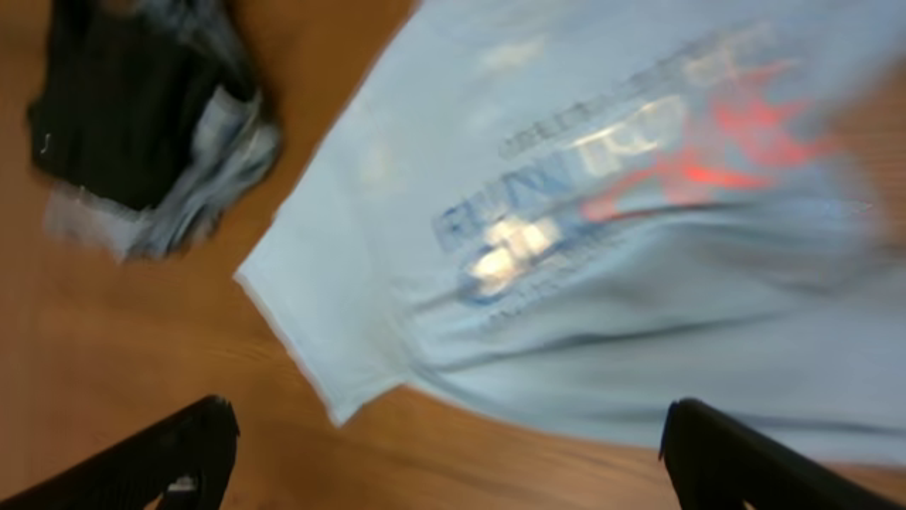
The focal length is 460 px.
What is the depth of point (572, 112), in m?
0.337
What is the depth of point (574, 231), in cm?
33.3
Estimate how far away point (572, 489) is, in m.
0.324
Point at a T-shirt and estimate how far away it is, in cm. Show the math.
Location: (568, 247)
Endpoints: (271, 230), (878, 230)
Size in the image = 878 - 271 = 607 px
Actual size ≈ 47.6 cm
Distance = focal length * actual size / size in the image = 460 * 47.6 / 607 = 36.1 cm
